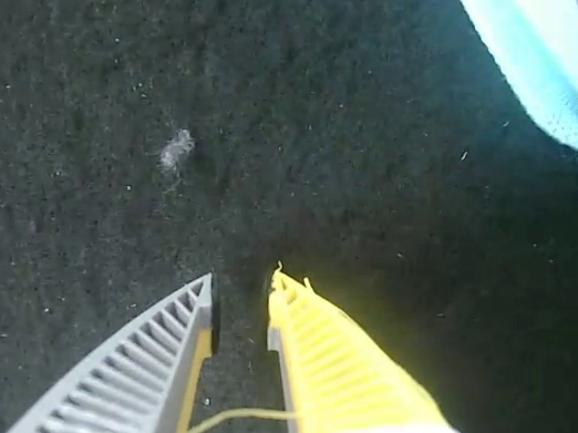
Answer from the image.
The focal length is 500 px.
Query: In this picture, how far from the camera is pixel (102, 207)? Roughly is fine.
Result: 15 centimeters
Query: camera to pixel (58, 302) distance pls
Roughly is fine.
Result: 15 centimeters
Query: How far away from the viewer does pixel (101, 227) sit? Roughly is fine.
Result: 15 centimeters
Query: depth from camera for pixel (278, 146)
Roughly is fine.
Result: 15 centimeters
